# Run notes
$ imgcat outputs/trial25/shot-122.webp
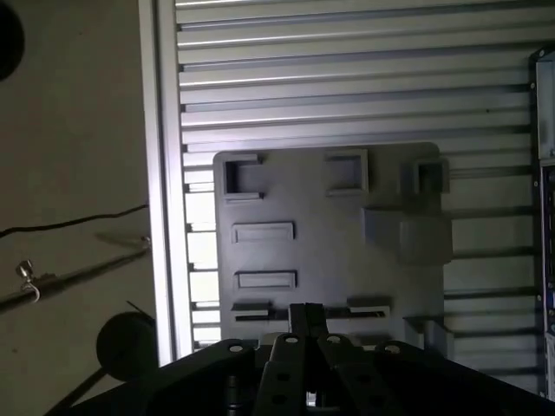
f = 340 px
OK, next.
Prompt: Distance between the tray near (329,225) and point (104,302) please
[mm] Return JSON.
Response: {"estimate_mm": 1114}

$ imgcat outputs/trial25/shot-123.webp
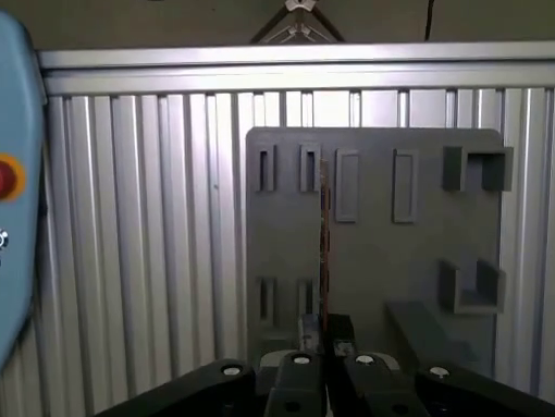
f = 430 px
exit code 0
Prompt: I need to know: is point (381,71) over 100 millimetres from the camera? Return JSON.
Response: {"estimate": true}

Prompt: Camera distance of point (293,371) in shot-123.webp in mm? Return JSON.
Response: {"estimate_mm": 110}

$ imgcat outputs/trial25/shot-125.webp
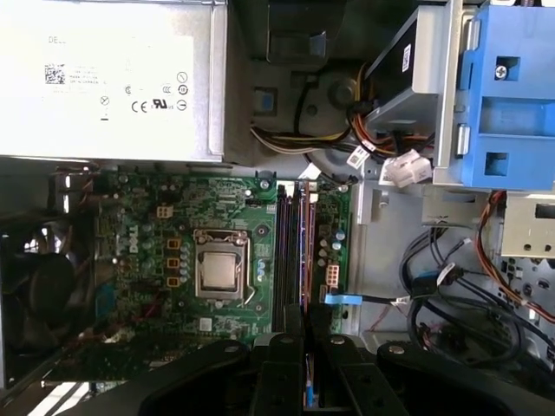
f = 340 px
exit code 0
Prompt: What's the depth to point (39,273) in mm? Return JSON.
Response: {"estimate_mm": 217}

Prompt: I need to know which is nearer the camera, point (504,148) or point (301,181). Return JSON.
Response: {"estimate": "point (504,148)"}

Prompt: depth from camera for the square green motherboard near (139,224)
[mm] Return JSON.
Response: {"estimate_mm": 324}

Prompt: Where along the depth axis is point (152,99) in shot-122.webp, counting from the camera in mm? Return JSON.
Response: {"estimate_mm": 340}

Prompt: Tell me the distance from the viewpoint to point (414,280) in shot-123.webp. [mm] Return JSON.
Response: {"estimate_mm": 356}

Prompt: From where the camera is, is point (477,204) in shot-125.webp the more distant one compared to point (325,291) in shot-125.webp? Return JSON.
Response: {"estimate": false}

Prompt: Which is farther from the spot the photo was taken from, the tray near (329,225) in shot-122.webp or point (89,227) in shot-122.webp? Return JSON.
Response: {"estimate": "point (89,227) in shot-122.webp"}

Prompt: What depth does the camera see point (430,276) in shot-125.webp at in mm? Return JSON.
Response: {"estimate_mm": 324}

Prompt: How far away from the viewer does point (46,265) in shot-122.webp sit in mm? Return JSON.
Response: {"estimate_mm": 1185}

